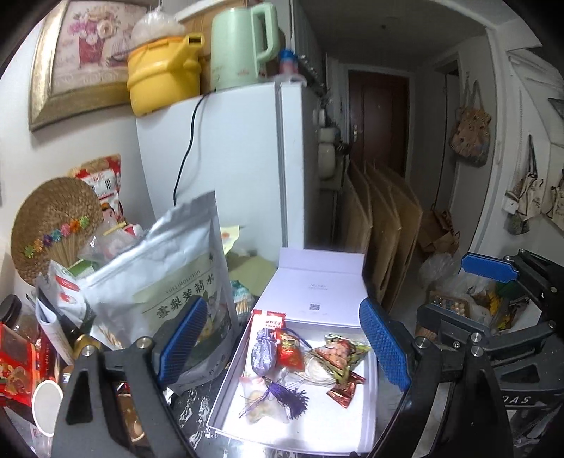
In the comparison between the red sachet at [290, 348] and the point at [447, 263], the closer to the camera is the red sachet at [290, 348].
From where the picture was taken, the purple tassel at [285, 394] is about 256 mm away.
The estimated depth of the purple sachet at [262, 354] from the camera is 288 mm.
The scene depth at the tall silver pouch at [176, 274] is 229 mm.
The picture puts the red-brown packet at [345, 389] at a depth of 273 mm.
